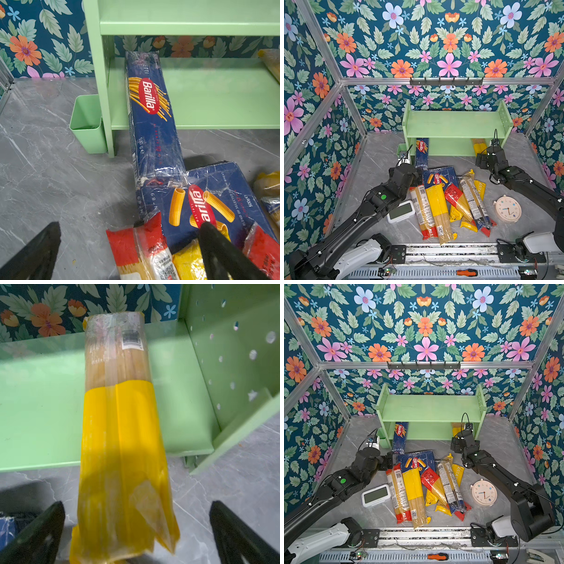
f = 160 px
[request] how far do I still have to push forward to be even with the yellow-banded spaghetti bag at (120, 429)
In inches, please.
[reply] About 1.8 in.
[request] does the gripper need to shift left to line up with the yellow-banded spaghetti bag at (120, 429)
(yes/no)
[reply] Yes
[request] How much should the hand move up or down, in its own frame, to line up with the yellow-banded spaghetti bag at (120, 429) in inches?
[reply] 1.0 in up.
